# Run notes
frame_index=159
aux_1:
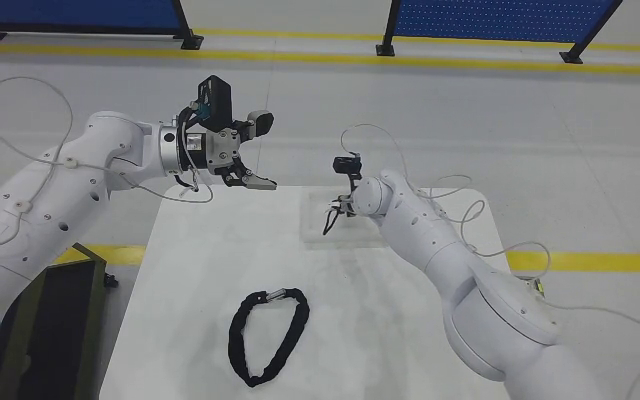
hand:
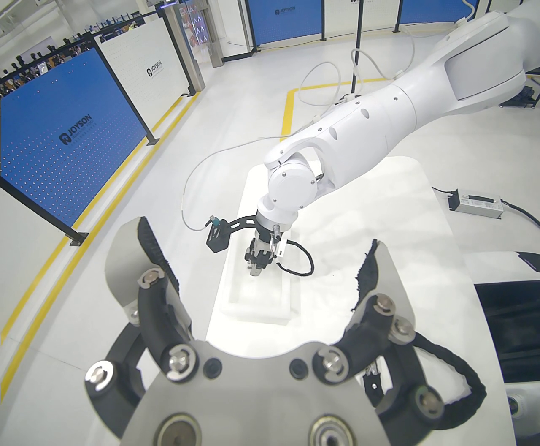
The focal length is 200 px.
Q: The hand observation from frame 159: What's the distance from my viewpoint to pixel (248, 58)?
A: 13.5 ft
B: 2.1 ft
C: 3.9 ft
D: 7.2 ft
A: A
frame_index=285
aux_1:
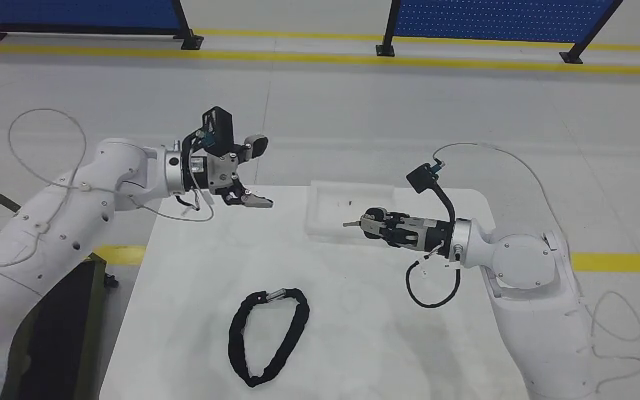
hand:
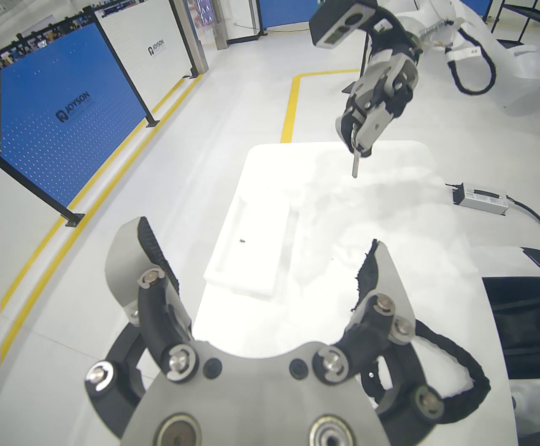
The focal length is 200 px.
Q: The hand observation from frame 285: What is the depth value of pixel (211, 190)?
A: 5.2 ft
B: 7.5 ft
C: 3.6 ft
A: A
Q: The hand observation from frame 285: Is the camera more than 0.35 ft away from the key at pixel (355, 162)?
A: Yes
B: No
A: A
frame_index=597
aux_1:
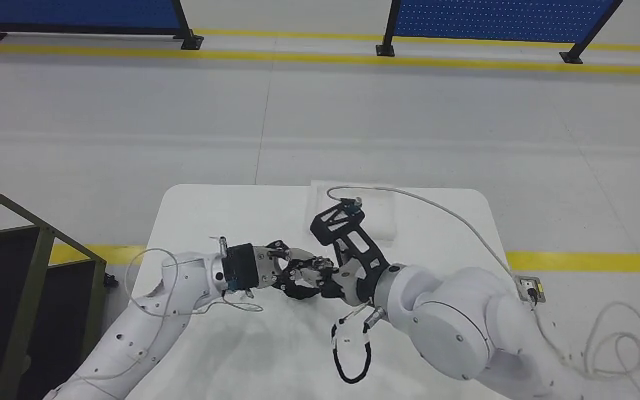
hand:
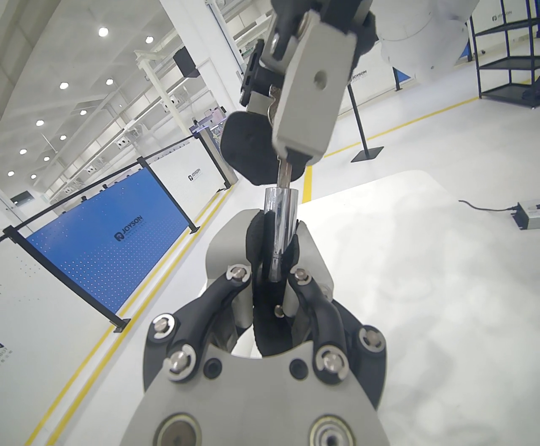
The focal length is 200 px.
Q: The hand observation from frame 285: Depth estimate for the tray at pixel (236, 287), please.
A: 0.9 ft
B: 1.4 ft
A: B
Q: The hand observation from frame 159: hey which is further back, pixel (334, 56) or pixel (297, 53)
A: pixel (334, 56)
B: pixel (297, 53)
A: B
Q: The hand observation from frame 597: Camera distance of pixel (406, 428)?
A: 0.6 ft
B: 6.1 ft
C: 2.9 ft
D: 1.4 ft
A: A
